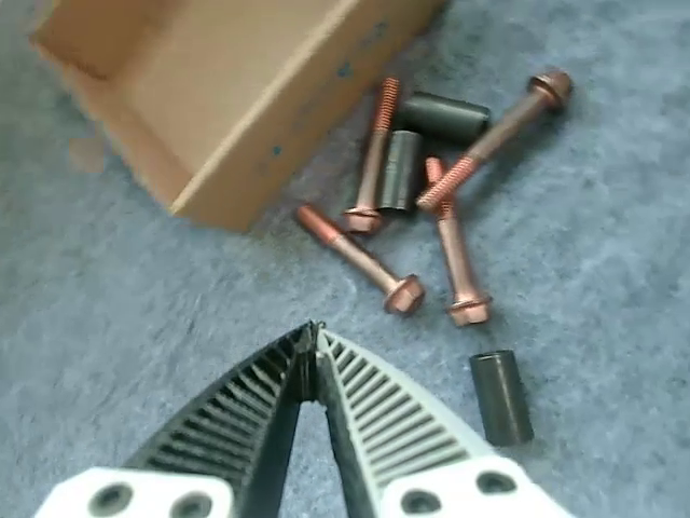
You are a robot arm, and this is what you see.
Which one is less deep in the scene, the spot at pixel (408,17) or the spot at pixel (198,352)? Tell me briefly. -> It looks like the spot at pixel (408,17) is nearer.
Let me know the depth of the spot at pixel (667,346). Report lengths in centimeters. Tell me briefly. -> The camera is 18 cm from the spot at pixel (667,346).
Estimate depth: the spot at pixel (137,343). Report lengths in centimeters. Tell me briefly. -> Its depth is about 26 cm.
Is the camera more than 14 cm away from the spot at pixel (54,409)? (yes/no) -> yes
